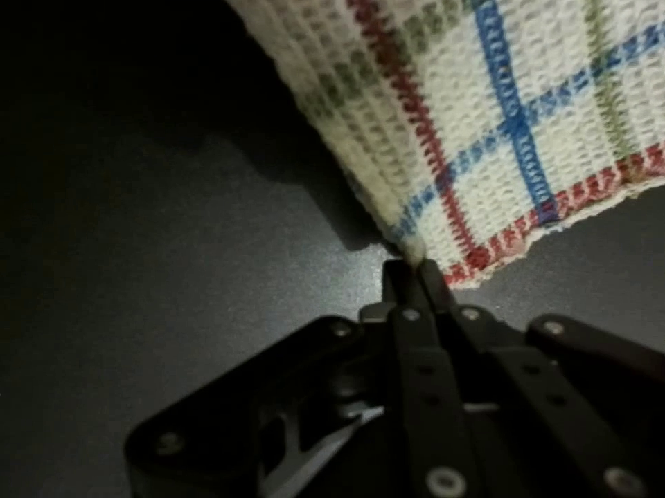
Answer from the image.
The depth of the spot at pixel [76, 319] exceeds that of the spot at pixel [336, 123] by 25 mm.
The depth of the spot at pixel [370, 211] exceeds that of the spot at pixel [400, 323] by 31 mm.
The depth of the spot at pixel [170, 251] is 152 mm.
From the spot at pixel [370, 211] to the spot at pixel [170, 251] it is 62 mm.
